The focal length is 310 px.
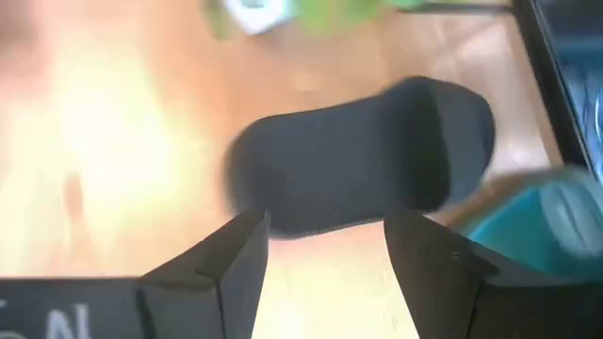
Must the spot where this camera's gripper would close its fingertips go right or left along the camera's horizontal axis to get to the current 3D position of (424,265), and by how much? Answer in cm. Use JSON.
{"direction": "right", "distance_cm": 2.1}

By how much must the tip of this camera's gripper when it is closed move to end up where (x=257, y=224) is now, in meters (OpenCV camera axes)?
(-0.023, -0.002, -0.022)

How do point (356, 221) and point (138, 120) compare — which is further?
point (356, 221)

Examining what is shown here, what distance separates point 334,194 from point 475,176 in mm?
128

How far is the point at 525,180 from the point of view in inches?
12.24

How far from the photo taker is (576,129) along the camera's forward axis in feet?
1.183

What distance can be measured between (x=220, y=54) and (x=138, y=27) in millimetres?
46

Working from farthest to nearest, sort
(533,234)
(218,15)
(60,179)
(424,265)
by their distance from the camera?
(533,234)
(218,15)
(60,179)
(424,265)

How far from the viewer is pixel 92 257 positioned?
0.479ft

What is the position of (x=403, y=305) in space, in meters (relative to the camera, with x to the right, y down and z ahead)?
(0.074, 0.099, 0.218)

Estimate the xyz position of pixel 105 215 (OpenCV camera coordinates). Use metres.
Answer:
(-0.097, 0.023, 0.151)

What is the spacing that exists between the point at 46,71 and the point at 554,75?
485mm

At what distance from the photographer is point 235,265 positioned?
0.068 m

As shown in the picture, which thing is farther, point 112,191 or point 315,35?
point 315,35

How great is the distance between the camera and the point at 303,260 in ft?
0.629

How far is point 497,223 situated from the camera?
258mm

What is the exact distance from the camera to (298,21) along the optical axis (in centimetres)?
22.0

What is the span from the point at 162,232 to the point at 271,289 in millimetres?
71

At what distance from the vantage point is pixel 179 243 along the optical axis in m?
0.163

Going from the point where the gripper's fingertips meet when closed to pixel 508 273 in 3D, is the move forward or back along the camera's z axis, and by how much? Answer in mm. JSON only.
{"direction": "back", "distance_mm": 50}

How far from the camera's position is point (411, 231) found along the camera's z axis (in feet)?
0.276

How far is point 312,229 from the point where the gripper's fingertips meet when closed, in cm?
9.1

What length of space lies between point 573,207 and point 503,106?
117 millimetres

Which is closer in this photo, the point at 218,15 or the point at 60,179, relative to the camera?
the point at 60,179

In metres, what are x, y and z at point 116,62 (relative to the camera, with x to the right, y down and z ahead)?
(-0.101, -0.058, 0.165)

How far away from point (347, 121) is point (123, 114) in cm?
14.2

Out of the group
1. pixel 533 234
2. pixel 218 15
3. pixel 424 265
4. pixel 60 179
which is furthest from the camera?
pixel 533 234
